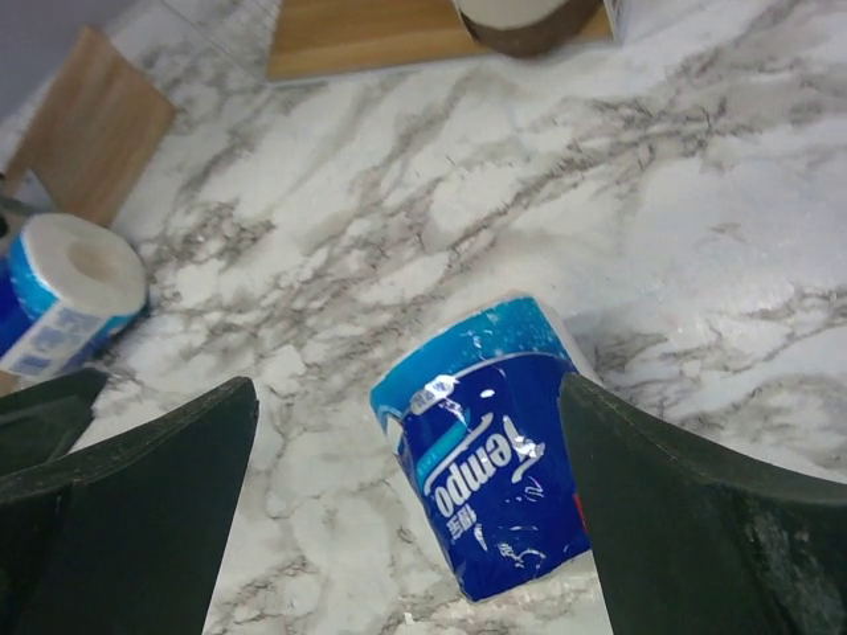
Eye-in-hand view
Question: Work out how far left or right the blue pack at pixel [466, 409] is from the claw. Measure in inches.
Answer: right: 0.9 inches

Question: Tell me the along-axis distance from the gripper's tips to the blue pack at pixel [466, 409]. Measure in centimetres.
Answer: about 3.3 centimetres

